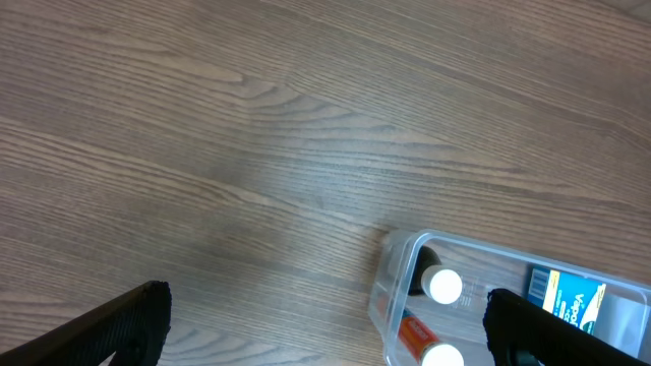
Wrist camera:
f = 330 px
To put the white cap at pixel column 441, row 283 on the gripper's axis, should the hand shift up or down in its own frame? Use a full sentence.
For pointing at the white cap at pixel column 441, row 283, the required vertical shift in the gripper's own frame is down.

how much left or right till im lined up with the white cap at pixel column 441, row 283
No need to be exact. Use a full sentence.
Seen from the wrist camera, the white cap at pixel column 441, row 283 is offset from the fingertips by 98 mm to the right.

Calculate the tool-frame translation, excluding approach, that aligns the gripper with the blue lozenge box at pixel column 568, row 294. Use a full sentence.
The alignment correction needed for the blue lozenge box at pixel column 568, row 294 in gripper coordinates is 288 mm to the right and 219 mm down.

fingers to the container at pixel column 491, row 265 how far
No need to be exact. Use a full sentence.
From the end effector fingertips to the container it is 391 mm.

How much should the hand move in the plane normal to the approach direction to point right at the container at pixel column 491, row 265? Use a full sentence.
The in-plane displacement from the gripper axis to the container at pixel column 491, row 265 amounts to 209 mm to the right and 205 mm down.

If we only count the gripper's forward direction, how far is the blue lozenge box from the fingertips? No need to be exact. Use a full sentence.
In the gripper's forward direction, the gap from the tips to the blue lozenge box measures 223 mm.

